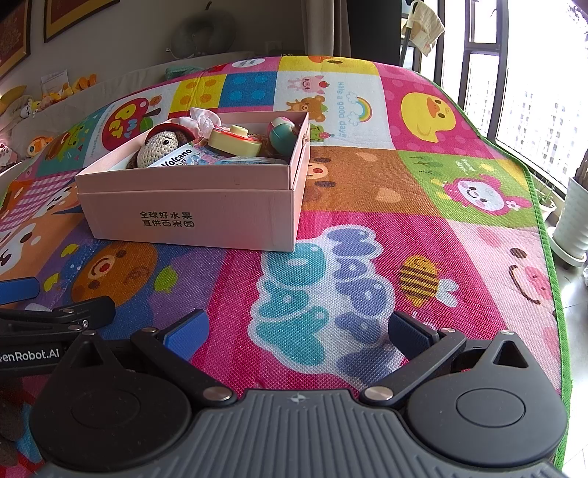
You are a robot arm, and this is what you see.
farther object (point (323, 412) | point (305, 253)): Point (305, 253)
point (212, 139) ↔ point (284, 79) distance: 0.284 m
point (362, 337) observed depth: 0.148 m
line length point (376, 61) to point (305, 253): 1.018 m
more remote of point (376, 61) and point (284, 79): Point (376, 61)
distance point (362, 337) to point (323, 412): 0.106 m
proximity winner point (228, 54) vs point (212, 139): Point (212, 139)
